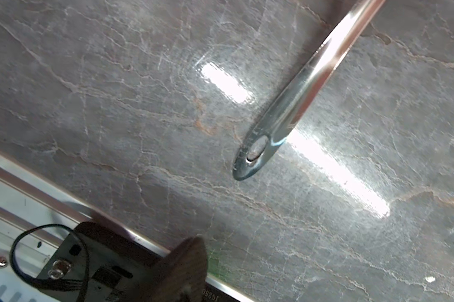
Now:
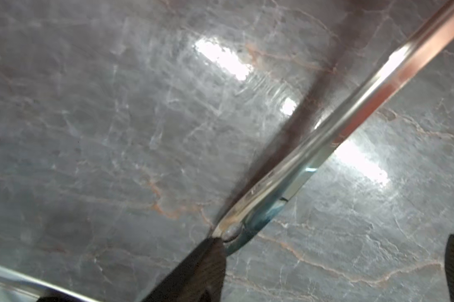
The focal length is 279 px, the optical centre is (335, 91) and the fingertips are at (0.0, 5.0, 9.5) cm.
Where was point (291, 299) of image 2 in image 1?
[302, 230]
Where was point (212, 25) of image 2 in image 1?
out of view
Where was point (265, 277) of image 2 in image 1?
[281, 202]
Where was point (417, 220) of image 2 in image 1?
[411, 143]
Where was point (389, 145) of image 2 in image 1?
[386, 67]
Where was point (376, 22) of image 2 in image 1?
out of view
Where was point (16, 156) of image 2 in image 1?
[95, 69]
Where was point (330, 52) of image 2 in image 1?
out of view
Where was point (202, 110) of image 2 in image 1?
[245, 32]
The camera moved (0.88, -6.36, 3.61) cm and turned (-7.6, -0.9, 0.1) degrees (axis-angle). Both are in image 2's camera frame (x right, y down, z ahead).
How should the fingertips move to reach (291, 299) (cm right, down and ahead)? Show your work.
Match in image 1: (302, 230)
Lens distortion: small
With the camera's turn undone = (302, 230) rotated by (7.6, 0.9, -0.1) degrees = (308, 186)
Parallax in y = 186 - 299 = -113 px
Pixels from centre = 186 - 91 = 95 px
Depth = (focal length × move down - pixels from centre × move ahead) / parallax = (279 × (-6.36) - 95 × 3.61) / (-113) = (-1774.44 - 342.95) / (-113) = -2117.39 / (-113) = 18.7 cm
Right of the camera ≈ -3.0 cm
Down from the camera ≈ 13.1 cm
From the fingertips = (right, down, depth) - fingertips = (-3.0, 13.1, 18.7) - (0.0, 5.0, 9.5) = (-3.0, 8.1, 9.2) cm
Would the fingertips close on that exact spot? no
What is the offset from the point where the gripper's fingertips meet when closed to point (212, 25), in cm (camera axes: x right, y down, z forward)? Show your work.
Match in image 1: out of view, so can't triangulate
Depth by eye ≈ 11.0 cm
Right of the camera ≈ -4.8 cm
Down from the camera ≈ -2.4 cm
From the fingertips = (right, down, depth) - fingertips = (-4.8, -2.4, 11.0) - (0.0, 5.0, 9.5) = (-4.8, -7.4, 1.5) cm
Would the fingertips close on that exact spot? no
